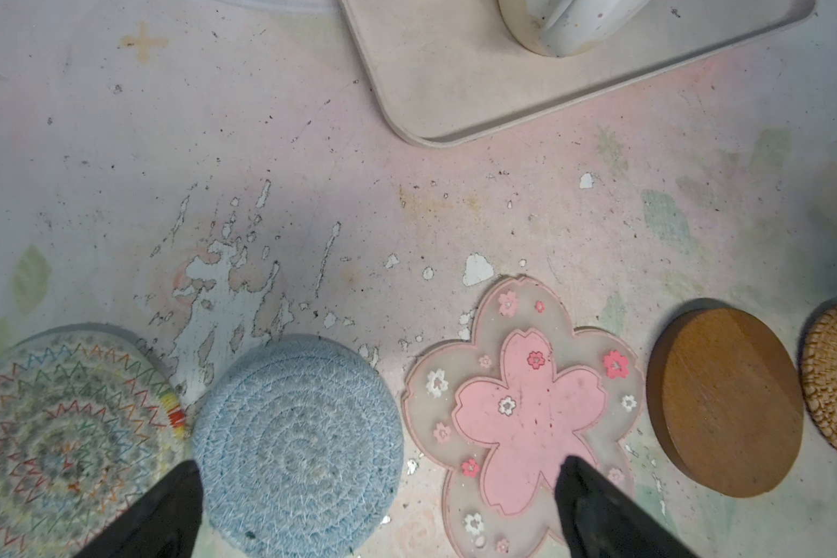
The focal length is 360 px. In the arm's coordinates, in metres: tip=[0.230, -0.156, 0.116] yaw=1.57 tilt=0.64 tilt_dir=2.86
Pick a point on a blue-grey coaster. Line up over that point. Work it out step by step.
Blue-grey coaster: at (299, 448)
Where the gripper would land: (335, 391)
Error right in the image ≈ -0.018 m
Error up in the image ≈ -0.026 m
Image right, in the arm's axes = (cos(yaw), sin(yaw)) = (cos(1.57), sin(1.57)) = (0.001, 1.000)
Image up, in the arm's axes = (-sin(yaw), cos(yaw)) = (-1.000, 0.001)
Move = error right * image right + error up * image up = -0.018 * (0.001, 1.000) + (-0.026) * (-1.000, 0.001) = (0.026, -0.018) m
Goal = tip + move = (0.230, -0.156) + (0.026, -0.018) = (0.256, -0.174) m
Distance to move = sqrt(0.026^2 + (-0.018)^2) = 0.032 m
Lined up before the move (within 0.02 m)? 0.032 >= 0.02, so no
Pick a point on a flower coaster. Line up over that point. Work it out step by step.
Flower coaster: at (523, 414)
Where the gripper would land: (335, 391)
Error right in the image ≈ 0.112 m
Error up in the image ≈ -0.018 m
Image right, in the arm's axes = (cos(yaw), sin(yaw)) = (cos(1.57), sin(1.57)) = (0.001, 1.000)
Image up, in the arm's axes = (-sin(yaw), cos(yaw)) = (-1.000, 0.001)
Move = error right * image right + error up * image up = 0.112 * (0.001, 1.000) + (-0.018) * (-1.000, 0.001) = (0.018, 0.112) m
Goal = tip + move = (0.230, -0.156) + (0.018, 0.112) = (0.248, -0.044) m
Distance to move = sqrt(0.018^2 + 0.112^2) = 0.113 m
Lined up before the move (within 0.02 m)? 0.113 >= 0.02, so no
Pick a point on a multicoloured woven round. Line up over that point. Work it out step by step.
Multicoloured woven round: at (52, 443)
Where the gripper would land: (335, 391)
Error right in the image ≈ -0.133 m
Error up in the image ≈ -0.017 m
Image right, in the arm's axes = (cos(yaw), sin(yaw)) = (cos(1.57), sin(1.57)) = (0.001, 1.000)
Image up, in the arm's axes = (-sin(yaw), cos(yaw)) = (-1.000, 0.001)
Move = error right * image right + error up * image up = -0.133 * (0.001, 1.000) + (-0.017) * (-1.000, 0.001) = (0.017, -0.133) m
Goal = tip + move = (0.230, -0.156) + (0.017, -0.133) = (0.247, -0.289) m
Distance to move = sqrt(0.017^2 + (-0.133)^2) = 0.134 m
Lined up before the move (within 0.02 m)? 0.134 >= 0.02, so no
